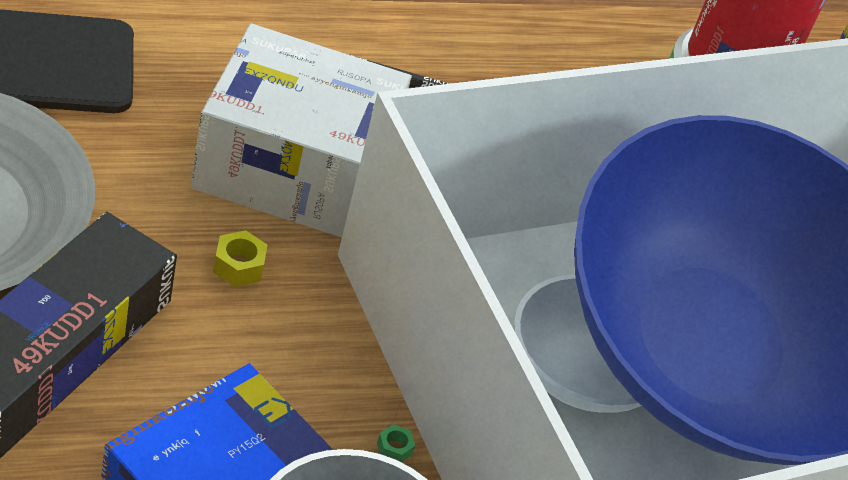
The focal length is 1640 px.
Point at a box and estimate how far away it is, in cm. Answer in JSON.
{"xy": [289, 128], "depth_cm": 87.3}
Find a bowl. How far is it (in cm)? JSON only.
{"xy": [723, 284], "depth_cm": 88.1}
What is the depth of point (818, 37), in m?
1.13
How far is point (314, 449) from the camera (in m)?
0.77
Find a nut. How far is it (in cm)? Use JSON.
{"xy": [399, 437], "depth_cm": 81.6}
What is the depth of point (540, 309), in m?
0.88
